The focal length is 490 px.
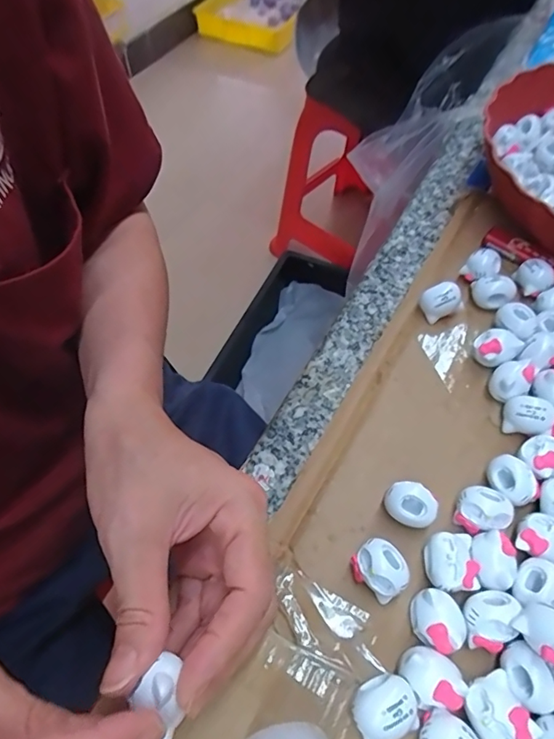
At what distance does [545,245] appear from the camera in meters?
0.340

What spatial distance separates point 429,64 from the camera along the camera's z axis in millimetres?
657

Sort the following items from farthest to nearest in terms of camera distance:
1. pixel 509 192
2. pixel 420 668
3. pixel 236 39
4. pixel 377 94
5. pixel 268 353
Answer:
pixel 236 39
pixel 268 353
pixel 377 94
pixel 509 192
pixel 420 668

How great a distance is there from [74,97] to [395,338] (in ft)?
0.730

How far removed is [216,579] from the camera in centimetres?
21.9

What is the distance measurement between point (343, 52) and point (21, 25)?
73.5 centimetres

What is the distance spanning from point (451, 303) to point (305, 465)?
0.453ft

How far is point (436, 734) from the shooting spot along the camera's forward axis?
0.190 metres

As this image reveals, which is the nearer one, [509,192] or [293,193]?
[509,192]

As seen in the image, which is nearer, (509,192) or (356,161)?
(509,192)

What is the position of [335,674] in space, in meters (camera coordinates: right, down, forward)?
(0.026, 0.134, 0.216)

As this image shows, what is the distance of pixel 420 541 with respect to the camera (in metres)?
0.251

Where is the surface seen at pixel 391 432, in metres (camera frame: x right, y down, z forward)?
(0.065, 0.036, 0.281)

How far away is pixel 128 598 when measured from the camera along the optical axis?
0.183m

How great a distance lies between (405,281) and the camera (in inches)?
13.98

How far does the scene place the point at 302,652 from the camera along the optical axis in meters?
0.221

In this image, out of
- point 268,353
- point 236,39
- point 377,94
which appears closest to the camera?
point 377,94

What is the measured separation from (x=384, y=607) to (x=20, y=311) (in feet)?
0.744

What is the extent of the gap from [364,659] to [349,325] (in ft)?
0.643

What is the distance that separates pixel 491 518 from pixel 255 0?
94.78 inches

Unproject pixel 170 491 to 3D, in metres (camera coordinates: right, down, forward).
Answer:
(-0.043, 0.050, 0.201)

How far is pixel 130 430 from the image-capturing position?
0.703 ft
